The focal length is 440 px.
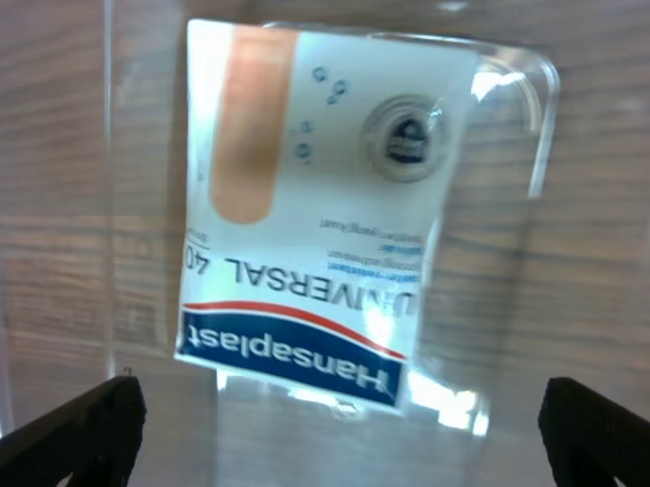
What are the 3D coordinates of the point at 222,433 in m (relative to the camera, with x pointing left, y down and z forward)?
(0.048, 0.089, 0.206)

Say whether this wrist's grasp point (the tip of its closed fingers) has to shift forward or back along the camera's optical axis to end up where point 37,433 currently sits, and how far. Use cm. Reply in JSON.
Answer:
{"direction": "back", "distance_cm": 2.6}

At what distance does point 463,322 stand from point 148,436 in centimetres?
15.9

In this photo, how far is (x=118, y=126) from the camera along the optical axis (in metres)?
0.175

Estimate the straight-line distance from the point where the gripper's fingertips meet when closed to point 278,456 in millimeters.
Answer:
129

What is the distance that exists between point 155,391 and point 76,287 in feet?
0.194

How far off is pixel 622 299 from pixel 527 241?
0.042 m

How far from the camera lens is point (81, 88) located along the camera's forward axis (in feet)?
0.568

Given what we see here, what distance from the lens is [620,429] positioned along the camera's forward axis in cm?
6.8

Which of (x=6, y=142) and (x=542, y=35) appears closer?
(x=542, y=35)

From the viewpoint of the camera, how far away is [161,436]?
212 millimetres

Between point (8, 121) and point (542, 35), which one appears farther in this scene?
point (8, 121)

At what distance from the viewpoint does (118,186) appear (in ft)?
0.596

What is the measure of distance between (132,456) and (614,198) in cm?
16.6

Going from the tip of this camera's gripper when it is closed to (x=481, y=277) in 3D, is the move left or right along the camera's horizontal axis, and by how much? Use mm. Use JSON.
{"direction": "right", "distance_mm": 58}

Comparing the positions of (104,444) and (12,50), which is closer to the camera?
(104,444)

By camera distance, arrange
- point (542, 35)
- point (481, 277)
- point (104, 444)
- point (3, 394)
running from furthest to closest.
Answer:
point (3, 394) → point (481, 277) → point (542, 35) → point (104, 444)

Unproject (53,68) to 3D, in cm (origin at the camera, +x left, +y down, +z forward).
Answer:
(10.6, -6.9, 17.3)

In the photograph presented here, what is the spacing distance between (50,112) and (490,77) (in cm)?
16.9

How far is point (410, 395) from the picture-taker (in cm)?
18.5

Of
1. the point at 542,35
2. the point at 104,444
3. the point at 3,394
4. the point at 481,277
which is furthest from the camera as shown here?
the point at 3,394

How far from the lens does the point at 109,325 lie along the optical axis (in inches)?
7.89

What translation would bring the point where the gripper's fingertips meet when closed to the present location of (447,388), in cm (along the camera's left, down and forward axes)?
(-4.9, 2.6, 8.6)

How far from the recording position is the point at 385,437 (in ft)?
0.631

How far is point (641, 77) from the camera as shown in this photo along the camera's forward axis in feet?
0.462

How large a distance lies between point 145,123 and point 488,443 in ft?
0.632

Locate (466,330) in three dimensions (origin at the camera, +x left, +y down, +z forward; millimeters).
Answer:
(-56, 35, 173)
